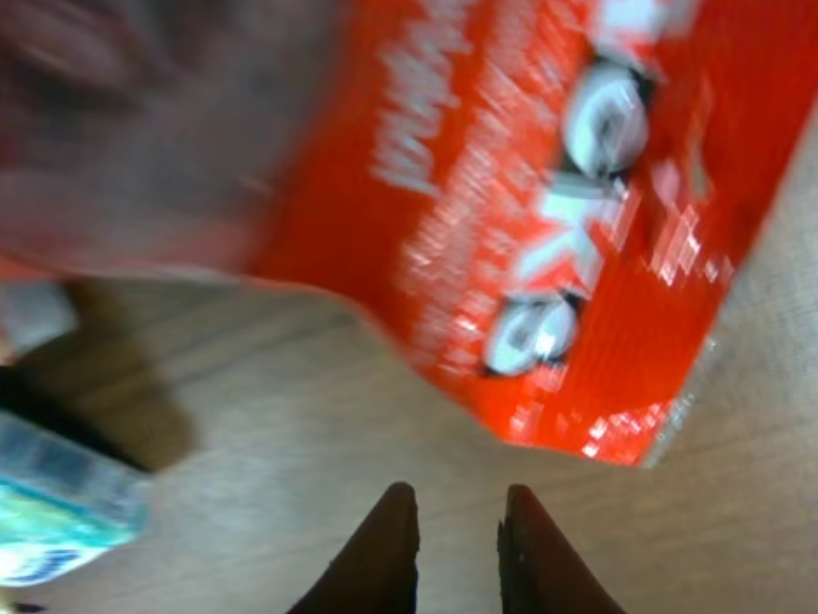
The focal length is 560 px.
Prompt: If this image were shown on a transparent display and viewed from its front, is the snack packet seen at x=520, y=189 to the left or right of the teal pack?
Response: right

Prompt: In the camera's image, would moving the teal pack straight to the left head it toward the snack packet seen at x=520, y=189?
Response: no

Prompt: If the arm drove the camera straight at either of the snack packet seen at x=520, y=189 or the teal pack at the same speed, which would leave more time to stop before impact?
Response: the teal pack

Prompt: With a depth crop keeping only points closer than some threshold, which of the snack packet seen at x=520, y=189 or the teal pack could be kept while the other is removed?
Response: the snack packet

